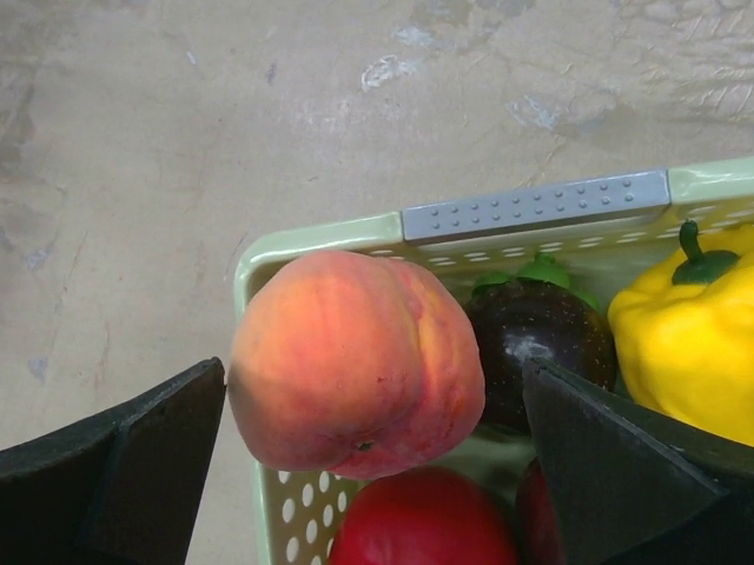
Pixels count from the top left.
Query: Which way, left or right, should you tell someone standing behind the camera and facing the same way to turn so the yellow pepper at pixel (739, 320) is straight ahead?
Result: Right.
Query: Counting sideways only, which of the yellow pepper at pixel (739, 320) or the peach sits farther from the right side of the frame?
Result: The peach.
